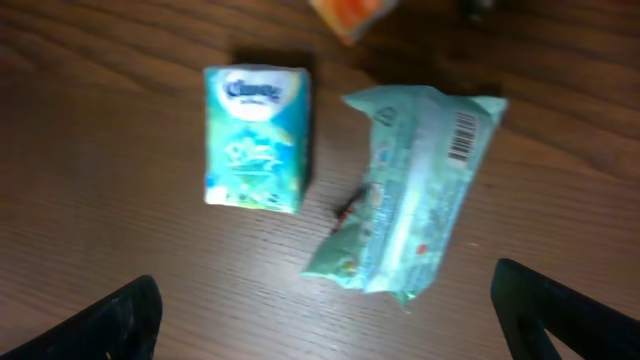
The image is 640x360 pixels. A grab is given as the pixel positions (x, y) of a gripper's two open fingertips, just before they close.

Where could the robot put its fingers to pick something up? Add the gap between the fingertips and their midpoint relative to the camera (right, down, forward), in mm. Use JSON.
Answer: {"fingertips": [[253, 57], [277, 213]], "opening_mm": 90, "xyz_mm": [-30, -23, 187]}

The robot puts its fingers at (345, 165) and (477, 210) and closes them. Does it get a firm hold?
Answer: Yes

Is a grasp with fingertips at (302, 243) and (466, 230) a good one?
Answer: Yes

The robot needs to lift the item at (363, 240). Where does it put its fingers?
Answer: [[343, 166], [476, 217]]

